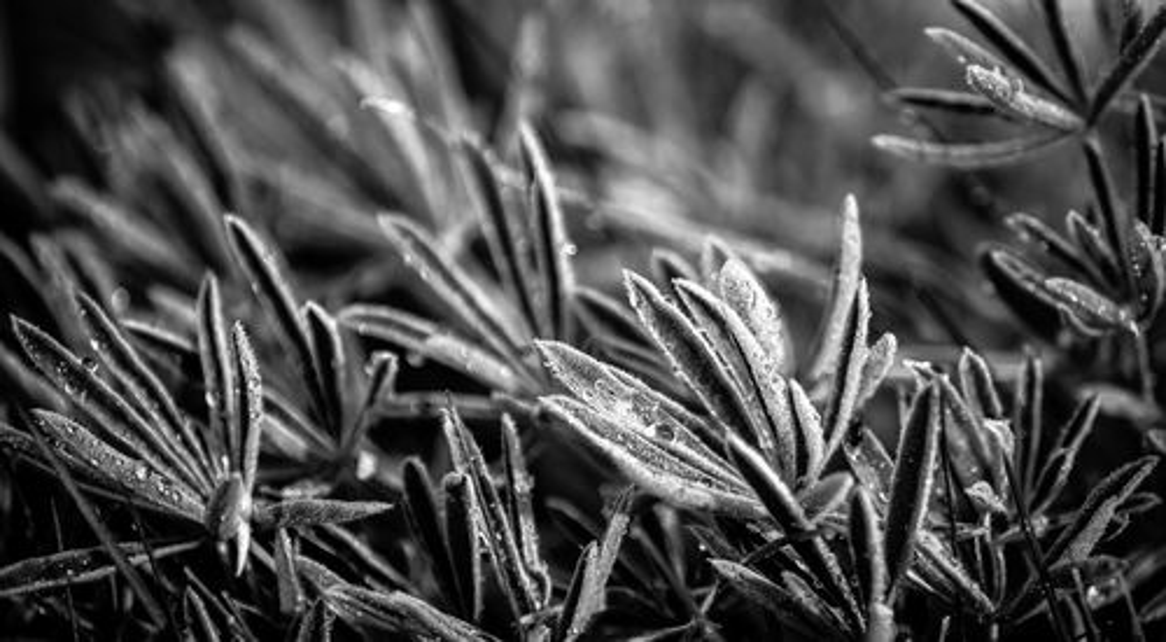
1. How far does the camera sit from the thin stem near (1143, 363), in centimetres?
22.0 centimetres
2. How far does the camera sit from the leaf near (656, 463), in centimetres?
19.4 centimetres
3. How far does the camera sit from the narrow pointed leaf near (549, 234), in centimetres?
22.9 centimetres
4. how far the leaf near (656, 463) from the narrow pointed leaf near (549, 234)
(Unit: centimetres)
4.8 centimetres
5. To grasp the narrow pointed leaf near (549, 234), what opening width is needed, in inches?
0.2 inches
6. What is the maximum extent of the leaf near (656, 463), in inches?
1.2 inches
